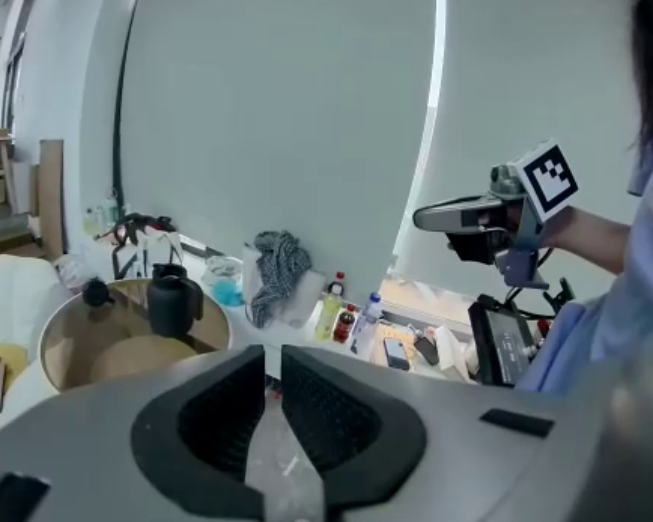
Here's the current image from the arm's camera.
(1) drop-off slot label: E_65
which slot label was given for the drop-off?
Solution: The drop-off slot label is E_65.
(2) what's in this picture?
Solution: A gripper's black jaws hold a clear plastic item in front of a cluttered white surface with bottles, a cloth, a phone and a round tan bin, while a person at right holds a device with a black-and-white marker.
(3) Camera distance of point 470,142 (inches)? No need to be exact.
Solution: 27 inches
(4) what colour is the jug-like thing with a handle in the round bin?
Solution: Black
